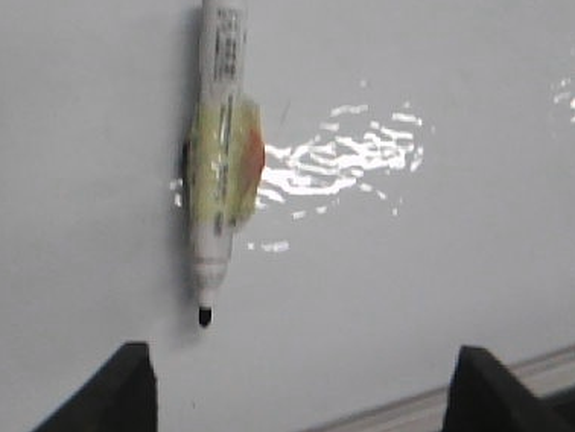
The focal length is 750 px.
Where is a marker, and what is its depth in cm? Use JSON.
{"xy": [227, 152], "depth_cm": 26.1}
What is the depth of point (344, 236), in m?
0.299
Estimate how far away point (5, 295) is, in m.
0.271
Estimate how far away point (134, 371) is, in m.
0.099
